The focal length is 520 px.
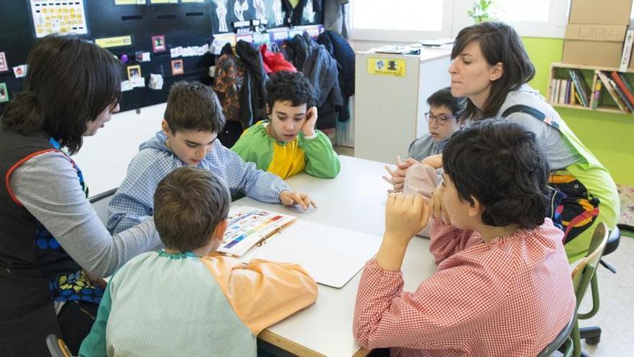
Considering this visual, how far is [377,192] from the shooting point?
76.5 inches

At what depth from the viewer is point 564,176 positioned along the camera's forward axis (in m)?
1.71

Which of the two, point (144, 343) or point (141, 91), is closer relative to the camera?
point (144, 343)

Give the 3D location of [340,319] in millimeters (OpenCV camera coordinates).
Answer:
(53, 318, 1160)

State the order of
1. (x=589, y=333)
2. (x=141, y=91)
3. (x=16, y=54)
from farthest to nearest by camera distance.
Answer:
(x=141, y=91)
(x=16, y=54)
(x=589, y=333)

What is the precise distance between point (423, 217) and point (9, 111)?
1.02m

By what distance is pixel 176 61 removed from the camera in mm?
3396

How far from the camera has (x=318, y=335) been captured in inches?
43.6

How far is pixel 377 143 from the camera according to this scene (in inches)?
138

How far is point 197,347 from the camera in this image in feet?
3.38

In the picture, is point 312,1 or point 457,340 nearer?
point 457,340

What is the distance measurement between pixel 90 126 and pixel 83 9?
5.95ft

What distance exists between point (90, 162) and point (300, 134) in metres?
1.44

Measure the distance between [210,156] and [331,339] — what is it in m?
1.00

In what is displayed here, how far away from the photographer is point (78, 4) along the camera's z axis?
9.16 ft

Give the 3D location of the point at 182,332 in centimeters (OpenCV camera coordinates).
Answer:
(-27, 31, 103)

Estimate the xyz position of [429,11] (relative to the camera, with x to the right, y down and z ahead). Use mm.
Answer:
(930, -1382, 4281)

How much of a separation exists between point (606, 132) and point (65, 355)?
3640 mm

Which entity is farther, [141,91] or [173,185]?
[141,91]

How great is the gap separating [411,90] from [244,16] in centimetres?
147

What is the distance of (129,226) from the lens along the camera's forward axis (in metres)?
1.55

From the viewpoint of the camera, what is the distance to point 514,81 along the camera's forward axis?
1.78m

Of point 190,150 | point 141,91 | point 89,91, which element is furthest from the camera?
point 141,91
